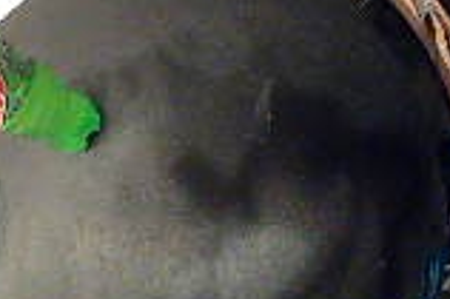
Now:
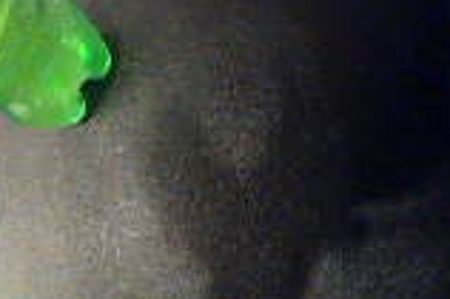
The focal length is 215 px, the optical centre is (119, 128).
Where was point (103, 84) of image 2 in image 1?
[95, 134]
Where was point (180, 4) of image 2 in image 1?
[134, 102]
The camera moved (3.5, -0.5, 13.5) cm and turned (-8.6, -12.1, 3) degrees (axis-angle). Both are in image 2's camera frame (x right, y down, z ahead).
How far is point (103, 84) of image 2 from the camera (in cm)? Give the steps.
Same point in image 1: (95, 134)
Lens distortion: small
Without the rotation = (95, 134) rotated by (8.6, 12.1, -3) degrees = (140, 102)
Parallax in x = 140 - 103 = 37 px
Pixels from centre = 140 - 119 = 21 px
Depth = (focal length × move right - pixels from centre × move ahead) / parallax = (215 × 3.5 - 21 × 13.5) / 37 = (752.5 - 283.5) / 37 = 469 / 37 = 12.7 cm
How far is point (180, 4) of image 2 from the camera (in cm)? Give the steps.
Same point in image 1: (134, 102)
Lens distortion: too large to triangulate
Depth ≈ 10.0 cm
